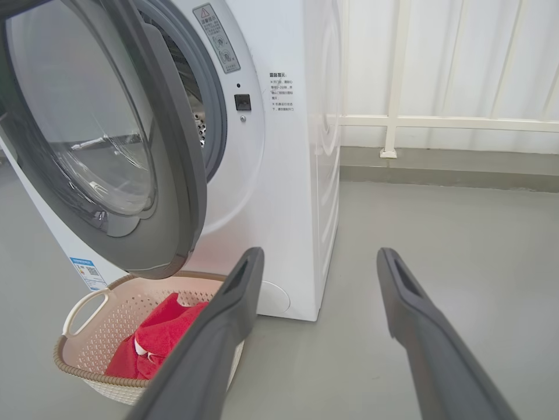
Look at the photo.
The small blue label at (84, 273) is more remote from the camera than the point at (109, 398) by two hundred forty-seven millimetres.
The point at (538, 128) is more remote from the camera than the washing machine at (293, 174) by five hundred eighty-eight millimetres.
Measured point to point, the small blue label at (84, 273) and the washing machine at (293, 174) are six hundred eleven millimetres apart.
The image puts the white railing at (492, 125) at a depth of one thousand eighty-one millimetres.
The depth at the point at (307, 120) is three hundred ninety-nine millimetres.
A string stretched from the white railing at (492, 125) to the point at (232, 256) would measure one thousand one hundred sixty-one millimetres.
